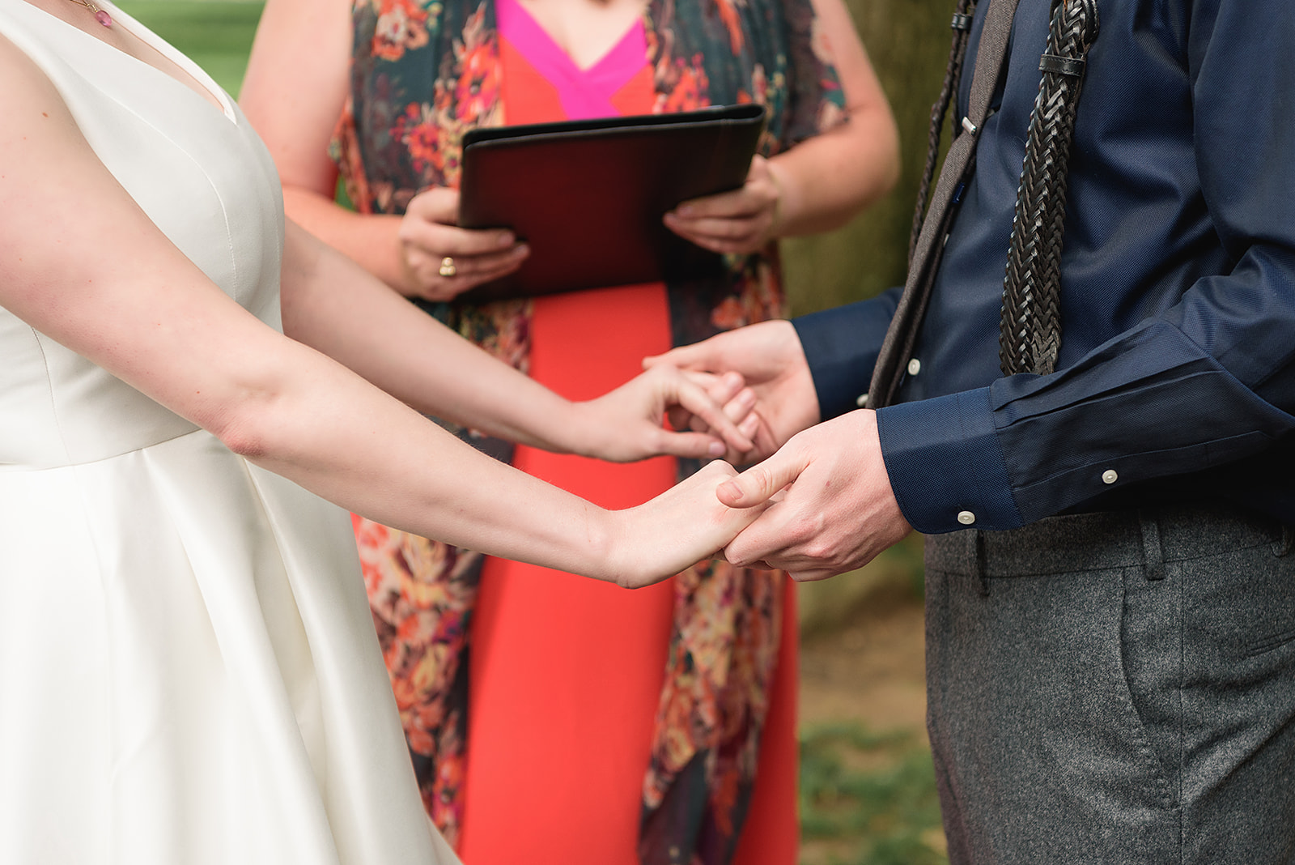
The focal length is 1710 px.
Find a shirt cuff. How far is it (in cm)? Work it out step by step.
Location: (947, 464)
Opposite edges: (910, 403), (988, 529)
Span in the image = √((988 - 910)² + (529 - 403)²) = 148 px
Actual span ≈ 10.9 cm
Depth = focal length · actual span / span in the image = 1710 · 10.9 / 148 = 125.9 cm
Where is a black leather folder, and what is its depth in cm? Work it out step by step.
Location: (601, 193)
Opposite edges: (461, 224), (754, 151)
Span in the image = √((754 - 461)² + (224 - 151)²) = 302 px
Actual span ≈ 26.6 cm
Depth = focal length · actual span / span in the image = 1710 · 26.6 / 302 = 150.6 cm
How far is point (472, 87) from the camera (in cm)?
157.3
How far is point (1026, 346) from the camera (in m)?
1.264
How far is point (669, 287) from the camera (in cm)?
166.3
